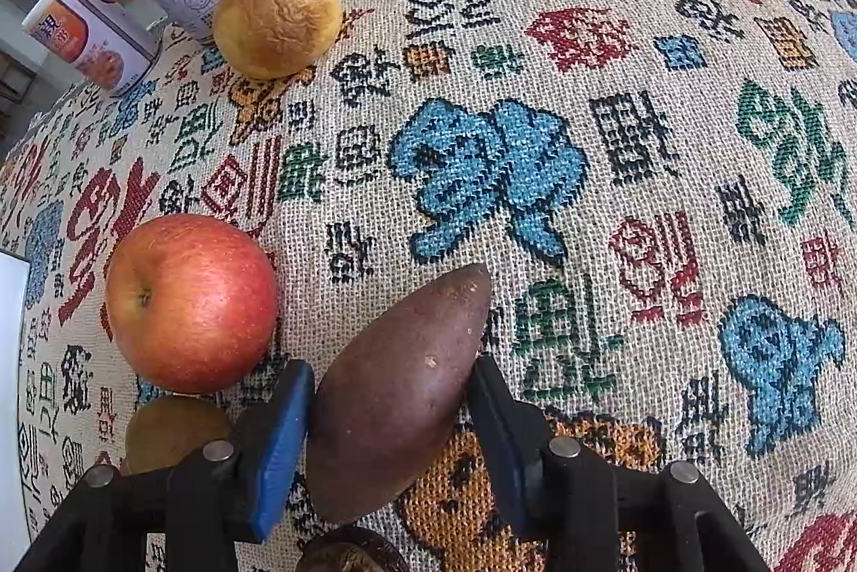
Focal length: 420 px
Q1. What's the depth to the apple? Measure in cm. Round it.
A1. 12 cm

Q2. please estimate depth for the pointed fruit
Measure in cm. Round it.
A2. 11 cm

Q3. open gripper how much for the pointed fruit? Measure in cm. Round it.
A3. 4 cm

